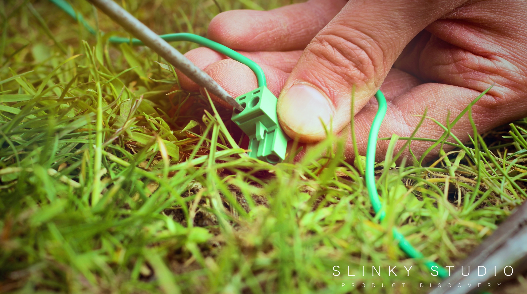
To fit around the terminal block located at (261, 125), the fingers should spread one centimetre.
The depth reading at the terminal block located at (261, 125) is nine centimetres.
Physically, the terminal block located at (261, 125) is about two centimetres in length.
